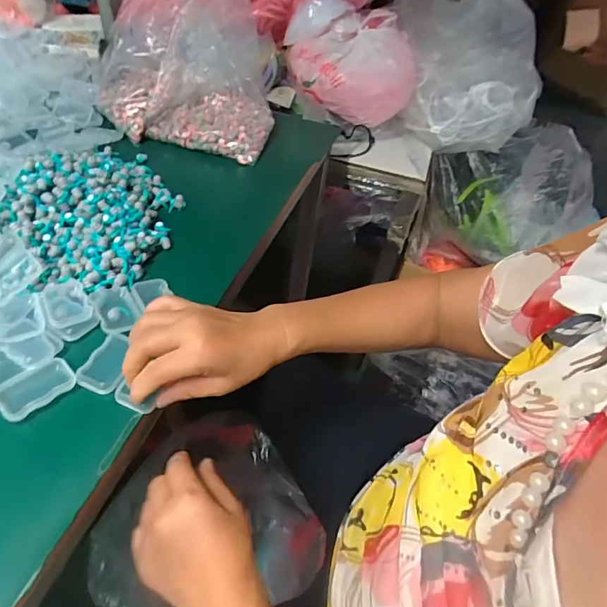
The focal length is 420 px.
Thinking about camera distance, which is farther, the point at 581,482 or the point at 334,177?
the point at 334,177

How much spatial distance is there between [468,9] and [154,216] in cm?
71.2

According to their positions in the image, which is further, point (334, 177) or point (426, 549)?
point (334, 177)

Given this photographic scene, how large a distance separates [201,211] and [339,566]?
591 mm

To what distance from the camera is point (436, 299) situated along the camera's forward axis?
0.420 m

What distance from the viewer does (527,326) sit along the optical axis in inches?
11.42

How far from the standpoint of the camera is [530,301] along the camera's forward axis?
0.281 m

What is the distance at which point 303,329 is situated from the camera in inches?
14.40

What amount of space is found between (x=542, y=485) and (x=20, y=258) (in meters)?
0.465

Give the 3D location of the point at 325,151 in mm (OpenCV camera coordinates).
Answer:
(39, -285, 767)

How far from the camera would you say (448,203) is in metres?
0.888

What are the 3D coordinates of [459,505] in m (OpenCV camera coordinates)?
(0.098, 0.127, 0.273)

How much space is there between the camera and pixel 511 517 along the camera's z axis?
0.234 meters

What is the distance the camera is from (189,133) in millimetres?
623

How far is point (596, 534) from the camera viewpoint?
0.644ft

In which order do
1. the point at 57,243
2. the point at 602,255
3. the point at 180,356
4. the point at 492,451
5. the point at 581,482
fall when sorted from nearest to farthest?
1. the point at 581,482
2. the point at 602,255
3. the point at 492,451
4. the point at 180,356
5. the point at 57,243

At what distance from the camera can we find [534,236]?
857mm

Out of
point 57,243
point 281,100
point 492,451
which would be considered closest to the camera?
point 492,451

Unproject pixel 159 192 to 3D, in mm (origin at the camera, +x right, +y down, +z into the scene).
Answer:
(-191, -147, 535)

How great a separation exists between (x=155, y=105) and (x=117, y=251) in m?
0.312

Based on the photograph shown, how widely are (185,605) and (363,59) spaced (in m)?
0.799

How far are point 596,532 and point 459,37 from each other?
893 mm
